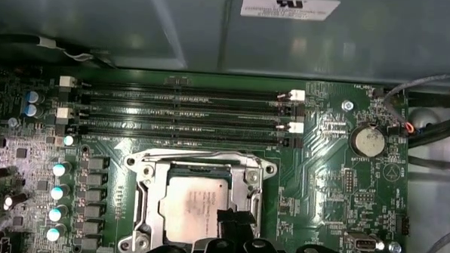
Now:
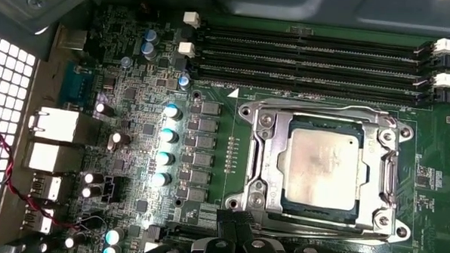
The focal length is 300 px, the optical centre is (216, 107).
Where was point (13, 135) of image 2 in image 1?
out of view
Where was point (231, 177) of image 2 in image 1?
[121, 222]
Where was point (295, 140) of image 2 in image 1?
[173, 187]
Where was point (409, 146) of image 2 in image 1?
[274, 181]
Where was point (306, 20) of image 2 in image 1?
[182, 69]
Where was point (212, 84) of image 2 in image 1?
[99, 137]
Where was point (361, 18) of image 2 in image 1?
[229, 69]
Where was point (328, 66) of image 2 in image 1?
[203, 113]
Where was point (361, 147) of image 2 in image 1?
[230, 188]
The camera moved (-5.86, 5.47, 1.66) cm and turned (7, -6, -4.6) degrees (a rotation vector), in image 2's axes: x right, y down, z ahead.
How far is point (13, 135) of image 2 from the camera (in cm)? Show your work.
In image 1: out of view, so can't triangulate
Depth by eye ≈ 15.3 cm
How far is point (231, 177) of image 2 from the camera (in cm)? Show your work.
In image 1: (121, 222)
Lens distortion: small
Without the rotation = (121, 222) rotated by (-7, 6, 4.6) degrees = (140, 255)
Parallax in x = 140 - 231 = -91 px
Pixels from centre = 140 - 216 = -76 px
Depth = (focal length * move right - pixels from centre * move ahead) / parallax = (300 * (-5.86) - (-76) * 1.66) / (-91) = (-1758 - (-126.16)) / (-91) = -1631.84 / (-91) = 17.9 cm
